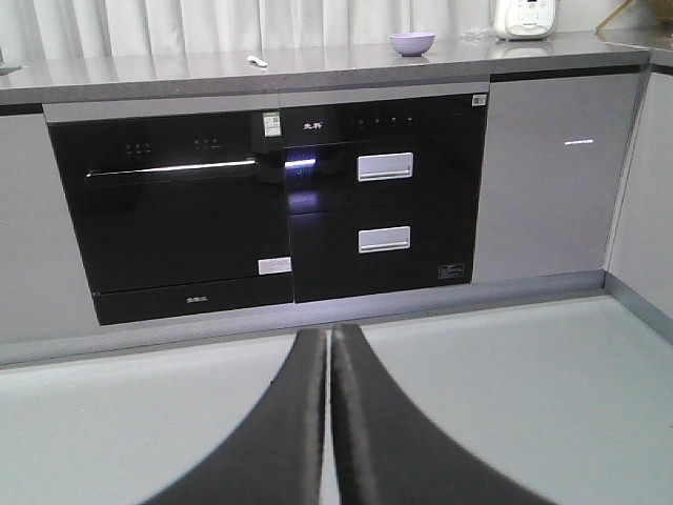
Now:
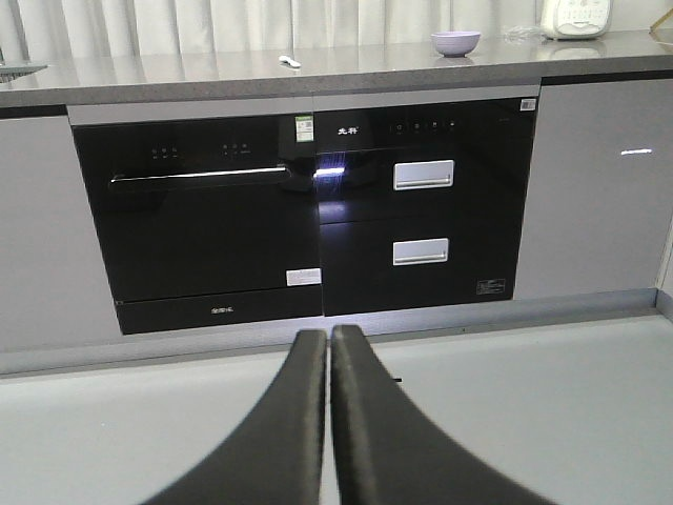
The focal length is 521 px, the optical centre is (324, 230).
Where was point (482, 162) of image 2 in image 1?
[439, 154]
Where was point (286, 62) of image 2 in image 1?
[254, 62]
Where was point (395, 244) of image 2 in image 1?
[361, 233]
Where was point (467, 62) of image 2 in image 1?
[423, 61]
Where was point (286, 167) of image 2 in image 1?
[256, 161]
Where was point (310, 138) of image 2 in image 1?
[278, 133]
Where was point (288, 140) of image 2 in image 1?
[258, 135]
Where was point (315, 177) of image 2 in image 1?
[284, 170]
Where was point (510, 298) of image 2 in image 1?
[469, 281]
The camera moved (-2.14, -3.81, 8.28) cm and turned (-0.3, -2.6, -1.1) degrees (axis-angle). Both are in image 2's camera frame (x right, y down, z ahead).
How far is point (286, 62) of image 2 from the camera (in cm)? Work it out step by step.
Same point in image 1: (254, 62)
Lens distortion: small
With the camera's turn undone = (254, 62) rotated by (0.3, 2.6, 1.1) degrees = (281, 59)
Parallax in x = 281 - 286 = -5 px, too small to triangulate
Depth ~ 144.4 cm
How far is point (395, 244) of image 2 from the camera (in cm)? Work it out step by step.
Same point in image 1: (361, 233)
Lens distortion: small
With the camera's turn undone = (361, 233) rotated by (0.3, 2.6, 1.1) degrees = (385, 231)
Parallax in y = 231 - 244 = -13 px
Pixels from centre = 231 - 230 = 1 px
Depth = (focal length * move down - pixels from centre * move ahead) / parallax = (521 * (-3.81) - 1 * 8.28) / (-13) = (-1985.01 - 8.28) / (-13) = -1993.29 / (-13) = 153.3 cm
